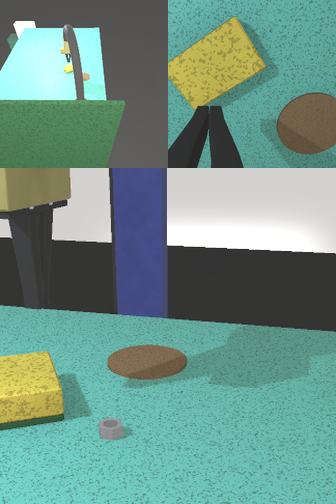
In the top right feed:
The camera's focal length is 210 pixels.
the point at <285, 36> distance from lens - 10 inches
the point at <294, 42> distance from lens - 10 inches
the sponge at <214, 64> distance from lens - 9 inches
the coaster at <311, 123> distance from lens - 11 inches
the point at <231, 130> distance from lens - 11 inches
